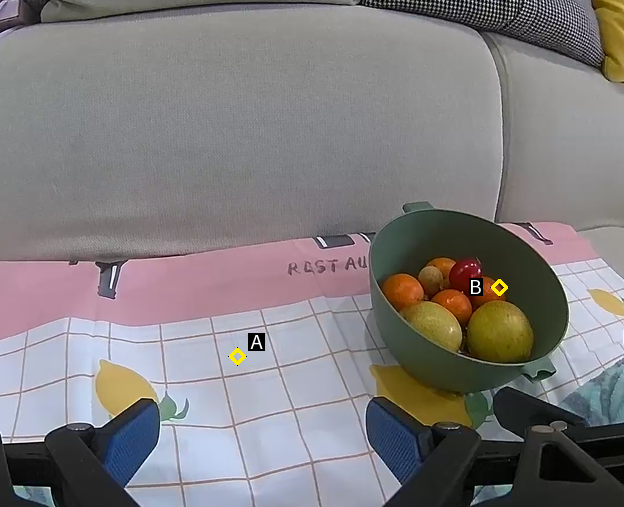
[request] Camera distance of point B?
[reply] It's about 0.423m away.
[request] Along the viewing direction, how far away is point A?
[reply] I'd estimate 0.375m.
